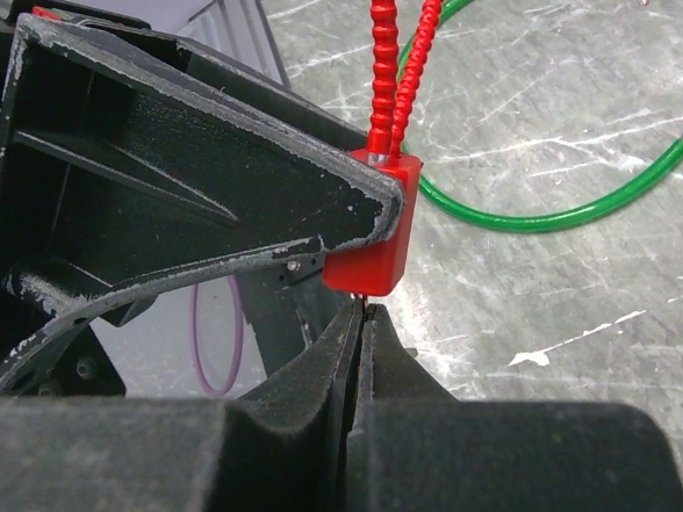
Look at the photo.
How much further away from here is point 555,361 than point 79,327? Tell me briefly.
Relative to point 79,327, point 555,361 is further back by 25.3 cm.

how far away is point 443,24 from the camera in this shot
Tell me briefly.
In this image, the depth of point 443,24 is roughly 49.5 cm.

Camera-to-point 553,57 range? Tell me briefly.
The camera is separated from point 553,57 by 43.7 cm.

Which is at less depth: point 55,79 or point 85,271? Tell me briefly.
Between point 55,79 and point 85,271, the one more in the foreground is point 55,79.

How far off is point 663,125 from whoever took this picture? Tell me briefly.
From where the picture was taken, point 663,125 is about 38.5 cm away.

